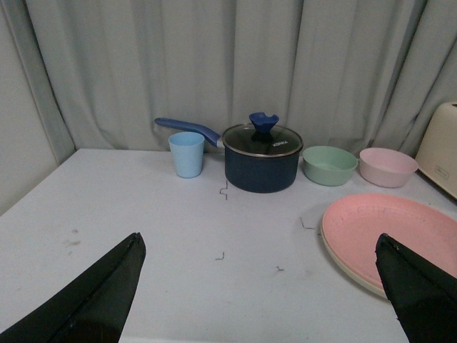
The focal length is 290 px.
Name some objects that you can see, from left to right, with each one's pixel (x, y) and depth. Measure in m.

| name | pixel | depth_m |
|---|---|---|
| light blue cup | [186, 148] | 0.580 |
| dark blue saucepan | [285, 166] | 0.558 |
| green bowl | [325, 166] | 0.684 |
| pink plate | [352, 226] | 0.487 |
| gray curtain | [352, 76] | 0.605 |
| pink bowl | [382, 167] | 0.673 |
| beige toaster | [436, 156] | 0.607 |

